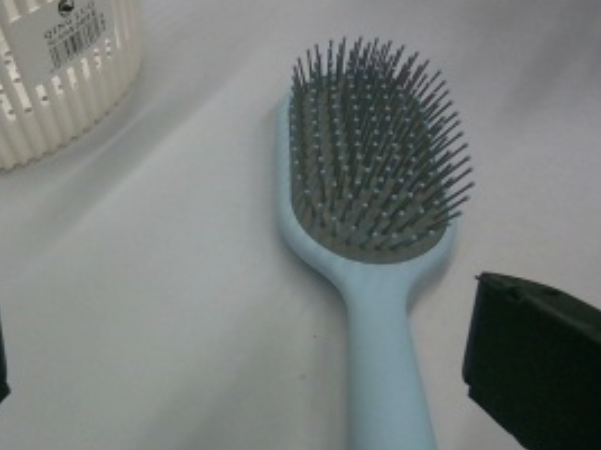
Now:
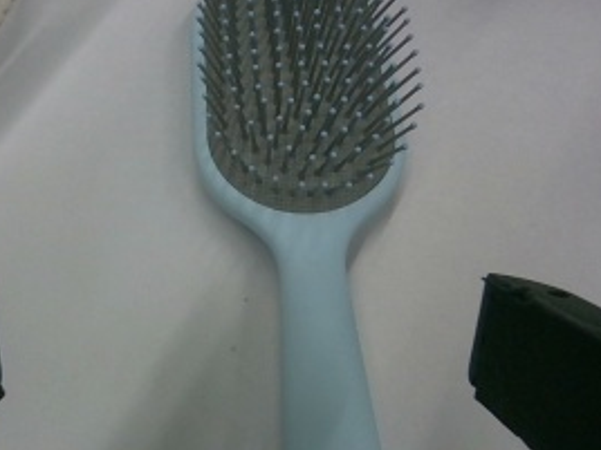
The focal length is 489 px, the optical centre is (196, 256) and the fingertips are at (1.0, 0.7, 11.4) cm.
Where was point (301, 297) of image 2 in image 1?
[368, 332]
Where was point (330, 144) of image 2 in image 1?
[396, 209]
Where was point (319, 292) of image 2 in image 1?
[384, 328]
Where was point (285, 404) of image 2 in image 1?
[351, 425]
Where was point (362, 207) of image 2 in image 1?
[421, 262]
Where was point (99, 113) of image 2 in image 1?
[195, 176]
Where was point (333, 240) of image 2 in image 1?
[396, 287]
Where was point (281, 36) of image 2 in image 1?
[358, 124]
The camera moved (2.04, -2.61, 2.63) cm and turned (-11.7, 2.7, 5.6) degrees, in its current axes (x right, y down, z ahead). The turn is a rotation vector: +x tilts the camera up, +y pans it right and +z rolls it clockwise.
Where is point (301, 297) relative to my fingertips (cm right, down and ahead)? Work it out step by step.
In image 1: (368, 332)
Lens distortion: small
With the camera's turn undone = (368, 332) rotated by (11.7, -2.7, -5.6) degrees = (343, 216)
Parallax in y = 216 - 297 = -81 px
Pixels from centre = 216 - 256 = -40 px
Depth = (focal length * move down - pixels from centre * move ahead) / parallax = (489 * (-2.61) - (-40) * 2.63) / (-81) = (-1276.29 - (-105.2)) / (-81) = -1171.09 / (-81) = 14.5 cm
Right of the camera = (x - centre x) * depth / focal length = (301 - 196) * 14.5 / 489 = 3.1 cm
Down from the camera = (y - centre y) * depth / focal length = (297 - 256) * 14.5 / 489 = 1.2 cm
Offset = (right, down, depth) - fingertips = (3.1, 1.2, 14.5) - (1.0, 0.7, 11.4) = (2.1, 0.5, 3.1) cm
Would the fingertips close on that exact spot? no
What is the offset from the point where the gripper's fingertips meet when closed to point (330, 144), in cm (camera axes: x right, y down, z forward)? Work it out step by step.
In image 1: (396, 209)
Lens distortion: small
With the camera's turn undone = (396, 209) rotated by (11.7, -2.7, -5.6) degrees = (367, 88)
Parallax in y = 88 - 144 = -56 px
Pixels from centre = 88 - 256 = -168 px
Depth = (focal length * move down - pixels from centre * move ahead) / parallax = (489 * (-2.61) - (-168) * 2.63) / (-56) = (-1276.29 - (-441.84)) / (-56) = -834.45 / (-56) = 14.9 cm
Right of the camera = (x - centre x) * depth / focal length = (330 - 196) * 14.9 / 489 = 4.1 cm
Down from the camera = (y - centre y) * depth / focal length = (144 - 256) * 14.9 / 489 = -3.4 cm
Offset = (right, down, depth) - fingertips = (4.1, -3.4, 14.9) - (1.0, 0.7, 11.4) = (3.1, -4.1, 3.5) cm
Would the fingertips close on that exact spot? no
